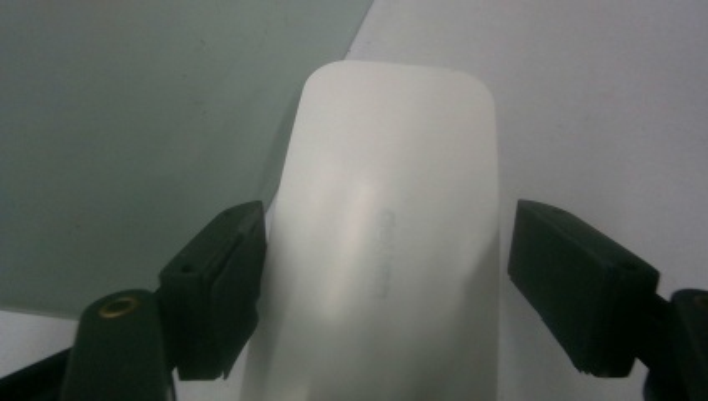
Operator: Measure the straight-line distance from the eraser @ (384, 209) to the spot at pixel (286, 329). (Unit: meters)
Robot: 0.036 m
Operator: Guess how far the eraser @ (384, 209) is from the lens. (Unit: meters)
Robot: 0.088 m
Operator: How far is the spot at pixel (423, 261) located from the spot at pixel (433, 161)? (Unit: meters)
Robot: 0.025 m
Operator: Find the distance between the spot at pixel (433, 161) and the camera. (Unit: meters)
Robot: 0.091 m
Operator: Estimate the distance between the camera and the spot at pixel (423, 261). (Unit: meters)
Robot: 0.085 m
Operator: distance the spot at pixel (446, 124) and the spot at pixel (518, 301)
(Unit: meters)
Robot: 0.067 m
